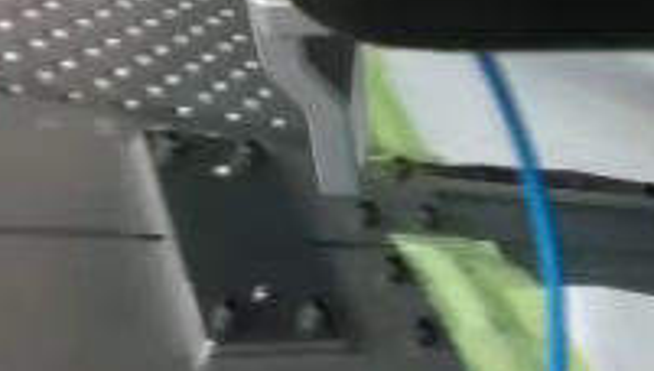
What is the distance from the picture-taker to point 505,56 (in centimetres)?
56.0

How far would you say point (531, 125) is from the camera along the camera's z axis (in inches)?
19.85

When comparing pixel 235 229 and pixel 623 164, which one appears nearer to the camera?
pixel 235 229

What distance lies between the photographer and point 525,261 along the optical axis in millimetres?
408

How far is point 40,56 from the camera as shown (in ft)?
1.258

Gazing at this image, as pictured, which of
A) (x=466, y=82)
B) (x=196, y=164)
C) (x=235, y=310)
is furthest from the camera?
(x=466, y=82)

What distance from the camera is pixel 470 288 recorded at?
0.367m

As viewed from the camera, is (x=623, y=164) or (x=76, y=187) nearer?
(x=76, y=187)

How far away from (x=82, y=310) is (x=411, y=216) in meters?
0.144

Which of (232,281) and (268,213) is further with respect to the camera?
(268,213)

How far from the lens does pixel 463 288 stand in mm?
366

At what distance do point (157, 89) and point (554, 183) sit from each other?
0.653ft

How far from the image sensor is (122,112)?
37.7 cm

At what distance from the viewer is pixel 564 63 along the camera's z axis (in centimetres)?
59.3

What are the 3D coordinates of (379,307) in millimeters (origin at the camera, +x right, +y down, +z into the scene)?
(18, 42, 345)

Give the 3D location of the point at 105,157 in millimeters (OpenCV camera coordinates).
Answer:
(-75, -10, 353)

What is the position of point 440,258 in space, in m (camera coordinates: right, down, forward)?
(0.043, 0.028, 0.377)

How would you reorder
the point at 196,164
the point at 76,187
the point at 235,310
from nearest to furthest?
the point at 235,310
the point at 76,187
the point at 196,164

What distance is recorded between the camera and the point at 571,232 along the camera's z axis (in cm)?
45.1

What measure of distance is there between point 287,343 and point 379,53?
218 mm

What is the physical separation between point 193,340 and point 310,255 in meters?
0.062

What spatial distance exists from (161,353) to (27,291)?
41 mm

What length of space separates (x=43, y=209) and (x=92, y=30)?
11.1cm
